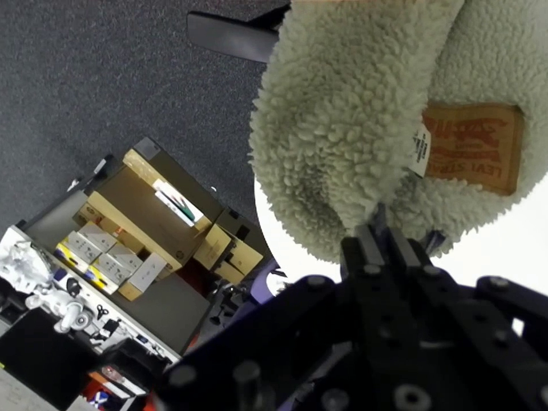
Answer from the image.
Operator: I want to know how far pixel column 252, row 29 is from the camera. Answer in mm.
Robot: approx. 865 mm
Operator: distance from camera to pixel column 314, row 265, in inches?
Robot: approx. 49.1 in
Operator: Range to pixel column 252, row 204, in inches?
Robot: approx. 90.4 in
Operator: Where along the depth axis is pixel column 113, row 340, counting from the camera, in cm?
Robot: approx. 236.9 cm
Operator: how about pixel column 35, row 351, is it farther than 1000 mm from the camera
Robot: yes
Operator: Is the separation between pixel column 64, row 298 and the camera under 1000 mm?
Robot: no
